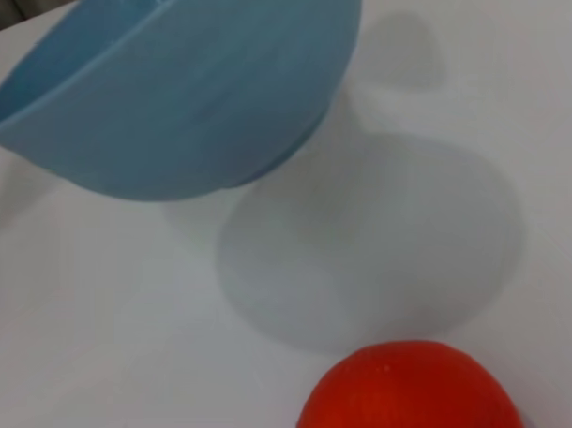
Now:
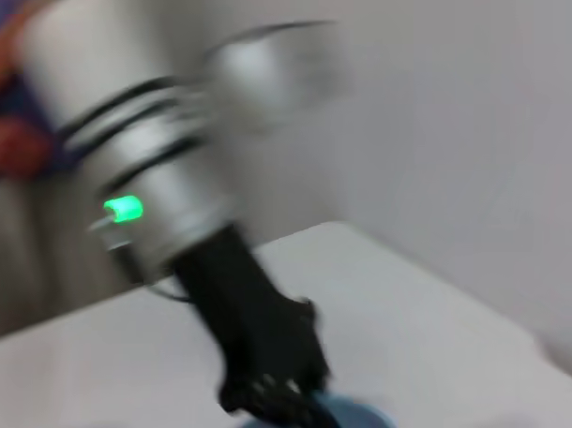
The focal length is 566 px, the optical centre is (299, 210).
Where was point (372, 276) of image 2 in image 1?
out of view
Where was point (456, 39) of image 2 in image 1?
out of view
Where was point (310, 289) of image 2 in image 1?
out of view
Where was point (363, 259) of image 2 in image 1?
out of view
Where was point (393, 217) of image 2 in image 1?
out of view
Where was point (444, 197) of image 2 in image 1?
out of view
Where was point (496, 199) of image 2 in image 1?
out of view
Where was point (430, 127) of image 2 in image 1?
out of view
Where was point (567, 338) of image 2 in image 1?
out of view
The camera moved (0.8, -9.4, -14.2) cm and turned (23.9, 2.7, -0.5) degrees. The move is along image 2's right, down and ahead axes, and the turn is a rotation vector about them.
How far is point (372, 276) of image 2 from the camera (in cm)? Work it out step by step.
Match in image 1: out of view, so can't triangulate
Depth ≈ 69.4 cm
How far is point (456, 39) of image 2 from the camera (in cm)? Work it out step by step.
Match in image 1: out of view, so can't triangulate
Depth ≈ 52.3 cm
